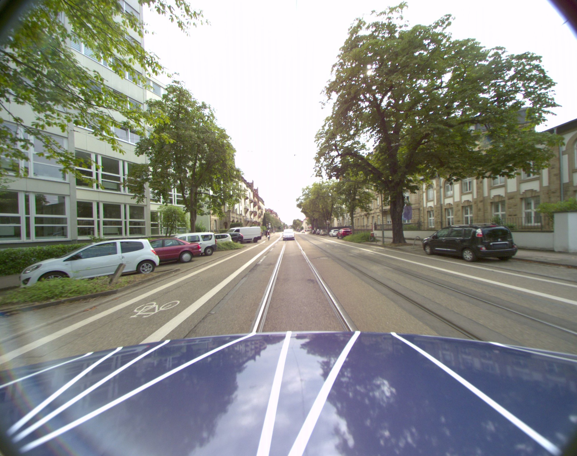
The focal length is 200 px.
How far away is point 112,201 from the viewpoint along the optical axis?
16.5 m

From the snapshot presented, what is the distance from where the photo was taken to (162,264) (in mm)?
10278

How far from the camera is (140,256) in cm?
789

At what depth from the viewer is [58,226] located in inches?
501

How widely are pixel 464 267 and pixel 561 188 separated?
44.9 ft

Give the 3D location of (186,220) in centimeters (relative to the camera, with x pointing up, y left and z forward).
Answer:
(105, 1138, 2236)

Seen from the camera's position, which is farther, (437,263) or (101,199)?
(101,199)

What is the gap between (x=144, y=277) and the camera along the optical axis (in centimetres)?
757

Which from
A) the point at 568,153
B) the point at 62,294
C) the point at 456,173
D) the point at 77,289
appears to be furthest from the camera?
the point at 568,153

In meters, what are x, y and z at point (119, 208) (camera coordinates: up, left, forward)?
(2.18, 17.15, 20.45)

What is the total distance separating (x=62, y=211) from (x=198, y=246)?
10644 millimetres

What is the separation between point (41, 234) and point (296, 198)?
2125 inches

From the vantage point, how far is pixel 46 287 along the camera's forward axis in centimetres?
537

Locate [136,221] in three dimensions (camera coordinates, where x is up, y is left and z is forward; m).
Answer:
(0.77, 13.66, 18.11)

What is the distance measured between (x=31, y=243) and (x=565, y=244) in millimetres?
27671

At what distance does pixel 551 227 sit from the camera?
10102 millimetres

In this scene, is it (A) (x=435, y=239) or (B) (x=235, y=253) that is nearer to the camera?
(A) (x=435, y=239)

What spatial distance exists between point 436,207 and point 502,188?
8.03 metres

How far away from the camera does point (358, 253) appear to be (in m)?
13.2

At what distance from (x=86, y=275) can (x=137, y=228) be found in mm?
13481

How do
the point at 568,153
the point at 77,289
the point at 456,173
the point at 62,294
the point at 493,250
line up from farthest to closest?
the point at 568,153 → the point at 456,173 → the point at 493,250 → the point at 77,289 → the point at 62,294

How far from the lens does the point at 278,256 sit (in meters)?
13.0

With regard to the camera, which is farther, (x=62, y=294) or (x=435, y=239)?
(x=435, y=239)
